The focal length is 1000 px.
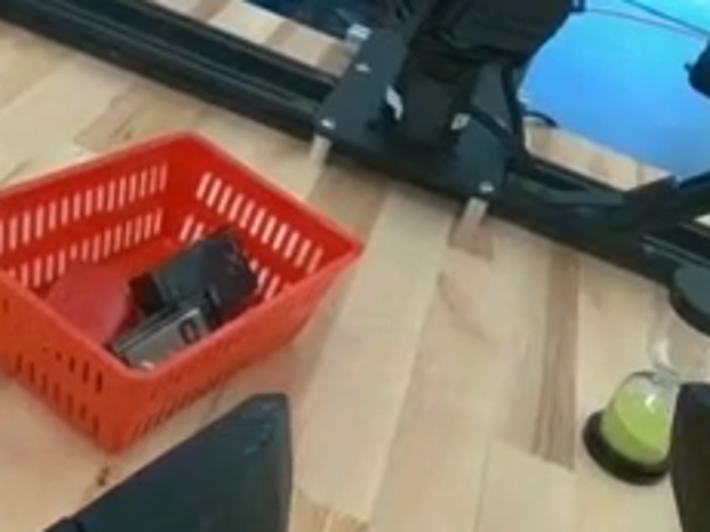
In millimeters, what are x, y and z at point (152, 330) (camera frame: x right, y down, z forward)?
(-83, 27, 415)

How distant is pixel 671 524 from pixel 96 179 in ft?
1.01

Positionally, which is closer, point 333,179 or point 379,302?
point 379,302

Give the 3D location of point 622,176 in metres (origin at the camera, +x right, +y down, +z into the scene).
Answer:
(0.206, -0.069, 0.757)

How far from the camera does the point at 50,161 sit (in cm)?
54.4

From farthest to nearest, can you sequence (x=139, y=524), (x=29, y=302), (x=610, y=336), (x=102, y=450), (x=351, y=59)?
(x=351, y=59) → (x=610, y=336) → (x=102, y=450) → (x=29, y=302) → (x=139, y=524)

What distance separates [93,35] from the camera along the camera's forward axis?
2.139 ft

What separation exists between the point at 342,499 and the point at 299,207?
0.14m

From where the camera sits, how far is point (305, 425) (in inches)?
17.25

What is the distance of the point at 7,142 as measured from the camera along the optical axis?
1.786 ft

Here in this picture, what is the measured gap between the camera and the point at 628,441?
47.2cm

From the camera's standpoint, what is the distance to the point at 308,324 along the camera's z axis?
1.628 feet

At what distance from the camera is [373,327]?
1.674ft

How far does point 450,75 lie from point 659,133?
233.5 centimetres

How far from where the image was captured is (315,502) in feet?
1.32

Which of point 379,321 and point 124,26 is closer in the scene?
point 379,321

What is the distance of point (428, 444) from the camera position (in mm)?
454

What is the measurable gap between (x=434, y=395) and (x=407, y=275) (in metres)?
0.10

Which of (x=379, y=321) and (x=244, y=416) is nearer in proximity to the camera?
(x=244, y=416)

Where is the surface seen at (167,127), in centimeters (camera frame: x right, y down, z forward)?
(-11.3, -8.4, 61.0)

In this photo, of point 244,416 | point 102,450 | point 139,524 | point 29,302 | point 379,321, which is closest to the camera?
point 139,524

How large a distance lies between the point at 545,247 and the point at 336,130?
0.15 meters

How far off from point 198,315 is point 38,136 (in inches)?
7.52
